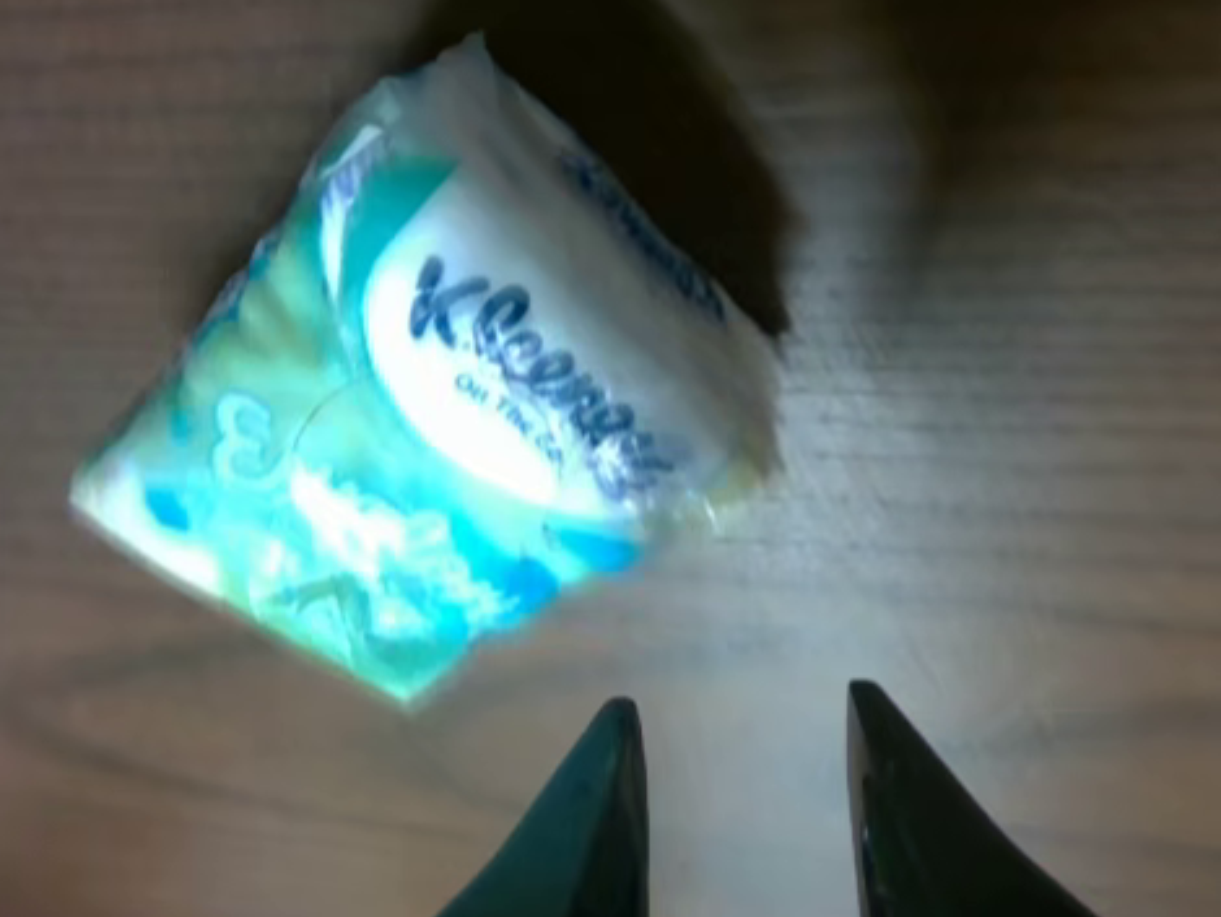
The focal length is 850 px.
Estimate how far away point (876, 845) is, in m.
0.07
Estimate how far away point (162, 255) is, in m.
0.11
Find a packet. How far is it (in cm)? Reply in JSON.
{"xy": [458, 403], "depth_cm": 7.6}
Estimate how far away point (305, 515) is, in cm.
8.9
